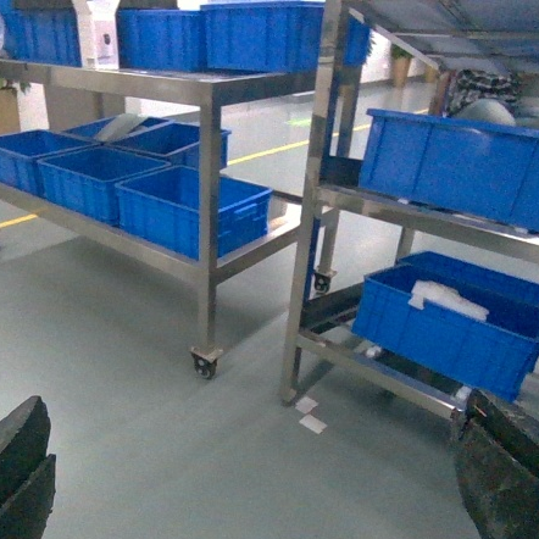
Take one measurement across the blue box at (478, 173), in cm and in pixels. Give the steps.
Real size ≈ 16.8 cm
Edge pixels: (472, 213), (486, 124)
Apparent size = sqrt((486 - 472)^2 + (213 - 124)^2) = 90 px
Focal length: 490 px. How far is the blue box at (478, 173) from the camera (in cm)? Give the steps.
Depth = focal length * real size / apparent size = 490 * 16.8 / 90 = 91.5 cm
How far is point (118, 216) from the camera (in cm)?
168.6
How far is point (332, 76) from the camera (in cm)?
102.7
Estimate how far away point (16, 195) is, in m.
1.993
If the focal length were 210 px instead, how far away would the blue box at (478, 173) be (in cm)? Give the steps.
Depth = focal length * real size / apparent size = 210 * 16.8 / 90 = 39.2 cm
